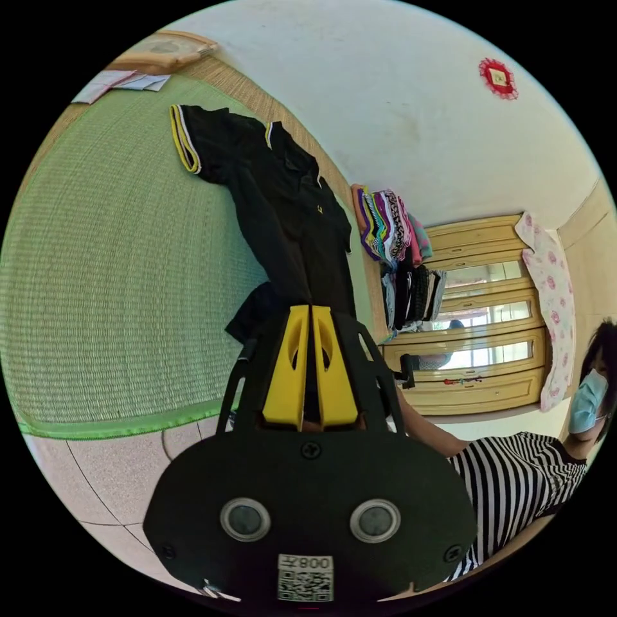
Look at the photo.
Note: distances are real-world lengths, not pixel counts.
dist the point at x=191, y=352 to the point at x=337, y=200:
746 millimetres.
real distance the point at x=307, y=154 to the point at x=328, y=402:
686 millimetres.
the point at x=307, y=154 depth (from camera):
458 millimetres.
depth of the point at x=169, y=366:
156 millimetres.
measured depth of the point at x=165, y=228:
162 millimetres.
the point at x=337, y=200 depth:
657 millimetres.
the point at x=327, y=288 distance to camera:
471 millimetres.
